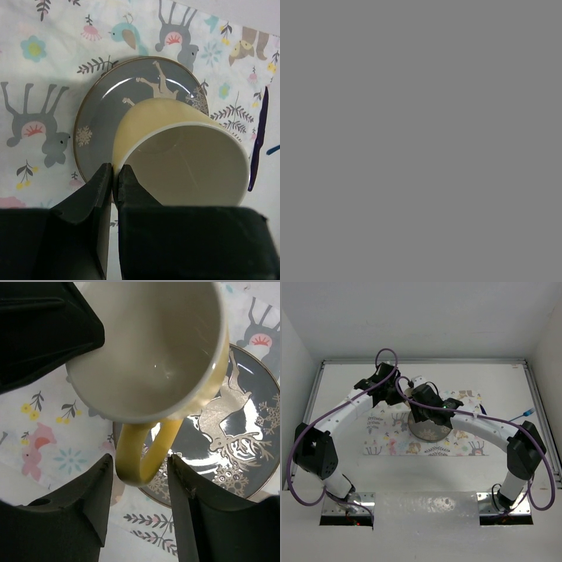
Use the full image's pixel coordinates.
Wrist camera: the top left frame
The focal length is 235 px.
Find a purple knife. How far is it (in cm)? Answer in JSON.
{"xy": [260, 136], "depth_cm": 45.5}
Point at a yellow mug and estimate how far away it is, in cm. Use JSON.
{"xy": [183, 152], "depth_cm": 20.1}
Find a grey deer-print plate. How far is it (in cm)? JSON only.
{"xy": [104, 122], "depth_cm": 30.3}
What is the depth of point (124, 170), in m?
0.128
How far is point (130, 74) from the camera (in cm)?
29.3
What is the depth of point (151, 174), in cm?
20.7
